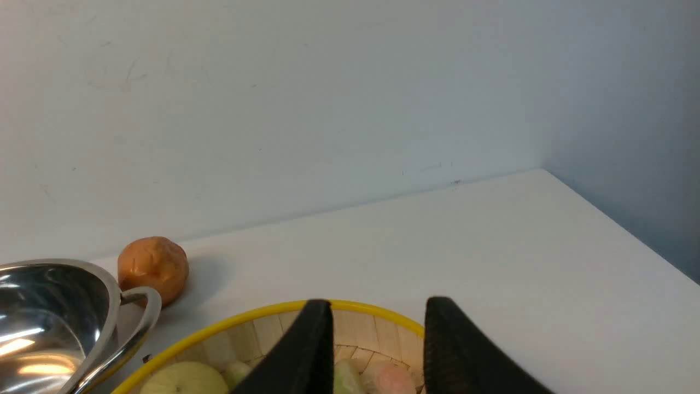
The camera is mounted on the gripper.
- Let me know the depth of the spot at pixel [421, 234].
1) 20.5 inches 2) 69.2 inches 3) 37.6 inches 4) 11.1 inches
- 1
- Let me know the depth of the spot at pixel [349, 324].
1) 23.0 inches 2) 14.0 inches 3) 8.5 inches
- 2
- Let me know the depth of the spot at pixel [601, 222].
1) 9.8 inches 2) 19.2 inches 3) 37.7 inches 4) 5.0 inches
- 2
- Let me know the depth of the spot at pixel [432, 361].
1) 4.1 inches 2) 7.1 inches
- 1
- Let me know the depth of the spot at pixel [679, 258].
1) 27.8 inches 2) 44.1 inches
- 1
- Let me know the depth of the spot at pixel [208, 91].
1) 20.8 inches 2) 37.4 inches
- 1
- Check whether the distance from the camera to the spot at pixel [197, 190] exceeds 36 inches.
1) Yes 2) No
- 2
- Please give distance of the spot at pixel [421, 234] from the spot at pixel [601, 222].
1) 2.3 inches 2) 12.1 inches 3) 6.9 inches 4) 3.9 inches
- 3
